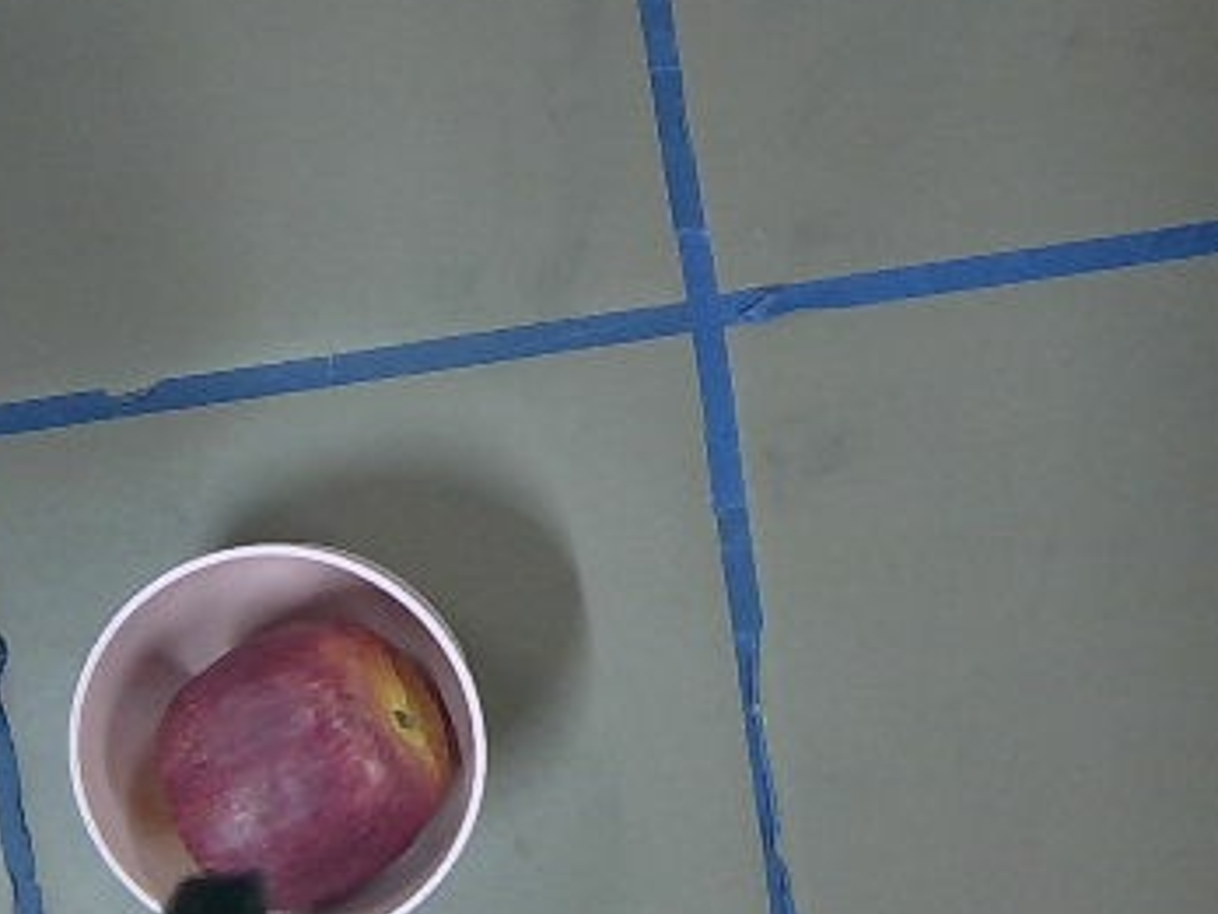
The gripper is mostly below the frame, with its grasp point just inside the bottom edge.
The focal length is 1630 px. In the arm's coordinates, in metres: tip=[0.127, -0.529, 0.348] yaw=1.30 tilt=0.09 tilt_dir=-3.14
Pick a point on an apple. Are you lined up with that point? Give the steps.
Apple: at (313, 747)
Going straight down, the gripper lands at: (711, 482)
Gap right in the image ≈ -0.116 m
Gap up in the image ≈ -0.068 m
Image right, in the arm's axes = (cos(yaw), sin(yaw)) = (cos(1.30), sin(1.30)) = (0.267, 0.964)
Image up, in the arm's axes = (-sin(yaw), cos(yaw)) = (-0.964, 0.267)
Move = gap right · image right + gap up · image up = -0.116 · (0.267, 0.964) + (-0.068) · (-0.964, 0.267) = (0.035, -0.130) m
Target = tip + move = (0.127, -0.529) + (0.035, -0.130) = (0.162, -0.659) m
Length of the move = √(0.035² + (-0.130)²) = 0.135 m
Lined up (within 0.02 m)? 0.135 ≥ 0.02, so no
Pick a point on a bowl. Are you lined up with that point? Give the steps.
Bowl: at (218, 600)
Going straight down, the gripper lands at: (711, 482)
Gap right in the image ≈ -0.155 m
Gap up in the image ≈ -0.034 m
Image right, in the arm's axes = (cos(yaw), sin(yaw)) = (cos(1.30), sin(1.30)) = (0.267, 0.964)
Image up, in the arm's axes = (-sin(yaw), cos(yaw)) = (-0.964, 0.267)
Move = gap right · image right + gap up · image up = -0.155 · (0.267, 0.964) + (-0.034) · (-0.964, 0.267) = (-0.009, -0.158) m
Target = tip + move = (0.127, -0.529) + (-0.009, -0.158) = (0.118, -0.687) m
Length of the move = √((-0.009)² + (-0.158)²) = 0.158 m
Lined up (within 0.02 m)? 0.158 ≥ 0.02, so no
